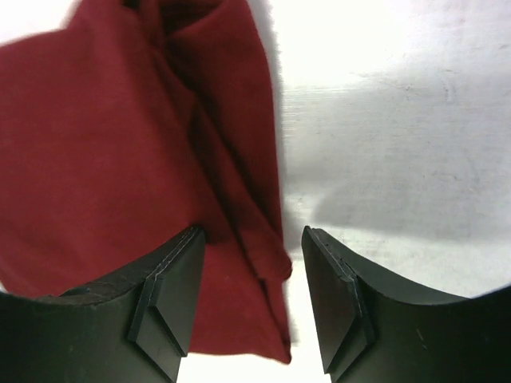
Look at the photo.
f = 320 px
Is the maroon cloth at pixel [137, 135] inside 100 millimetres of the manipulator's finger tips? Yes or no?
yes

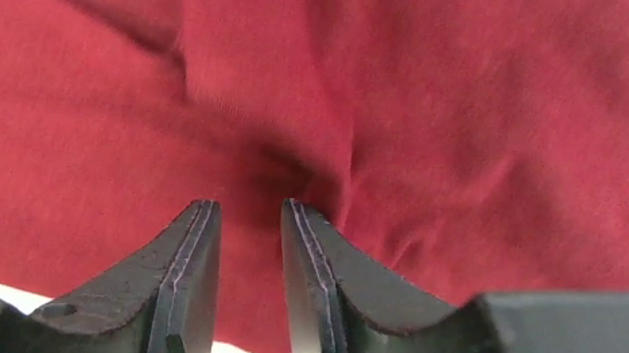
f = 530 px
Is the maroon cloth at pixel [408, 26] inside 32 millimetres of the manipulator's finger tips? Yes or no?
no

